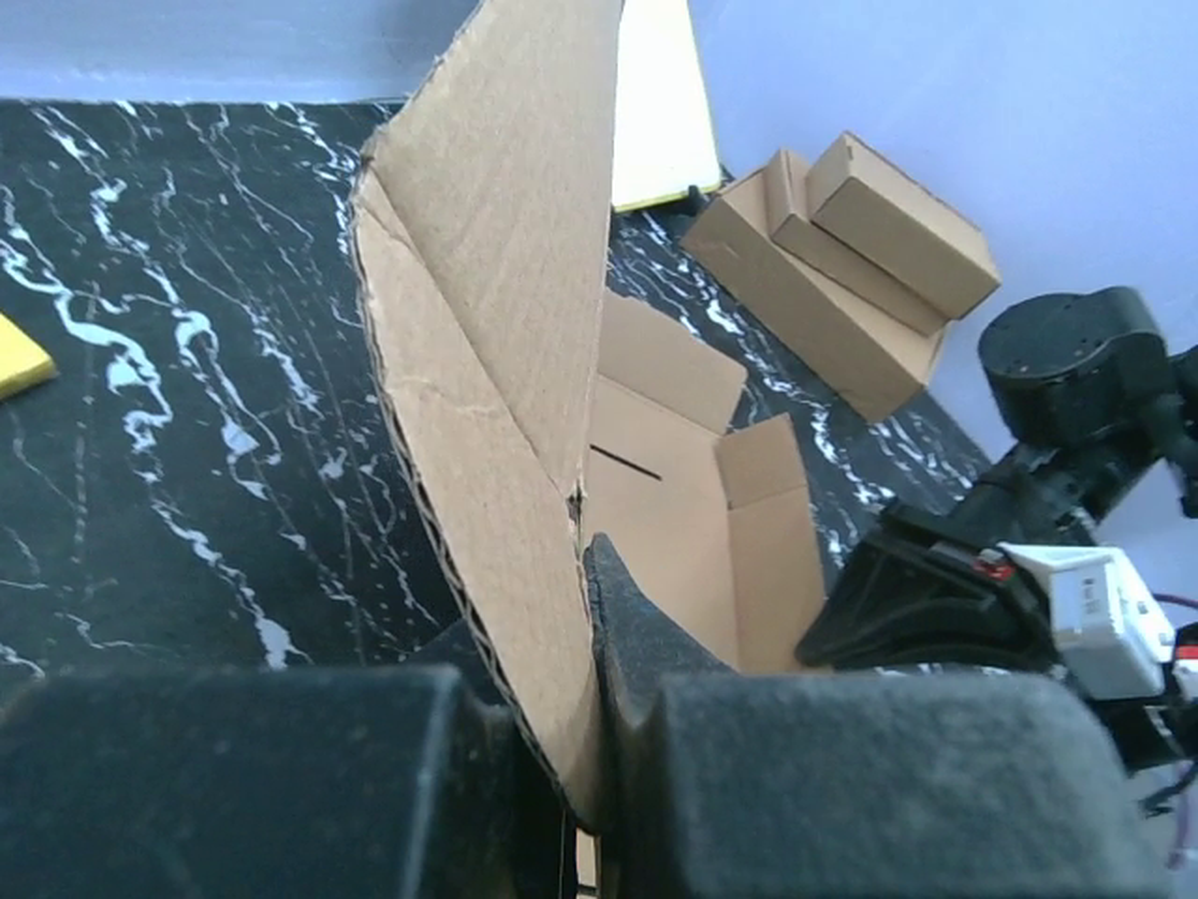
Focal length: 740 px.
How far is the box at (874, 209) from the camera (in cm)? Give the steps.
Real size ≈ 19.9 cm
Edge pixels: (814, 164), (987, 293)
Size in the image = sqrt((987 - 814)^2 + (293 - 164)^2) = 216 px
Distance = focal length * real size / size in the image = 740 * 19.9 / 216 = 68.2 cm
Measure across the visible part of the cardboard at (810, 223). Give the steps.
Real size ≈ 19.6 cm
Edge pixels: (764, 172), (896, 319)
Size in the image = sqrt((896 - 764)^2 + (319 - 172)^2) = 198 px
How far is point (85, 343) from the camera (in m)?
0.36
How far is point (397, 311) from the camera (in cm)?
6.9
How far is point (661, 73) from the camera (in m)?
0.69
